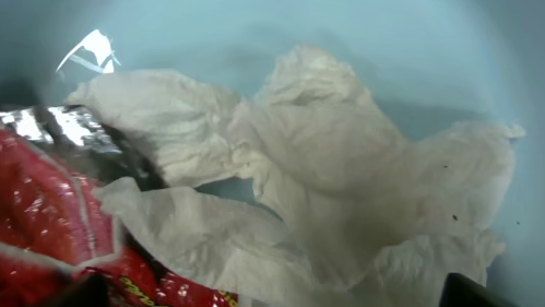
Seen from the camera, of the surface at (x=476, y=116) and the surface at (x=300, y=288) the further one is the surface at (x=476, y=116).
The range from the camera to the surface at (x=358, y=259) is 0.107 meters.
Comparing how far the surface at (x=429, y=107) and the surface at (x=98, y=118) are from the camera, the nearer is the surface at (x=98, y=118).
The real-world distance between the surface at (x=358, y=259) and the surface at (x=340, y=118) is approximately 0.044 meters.
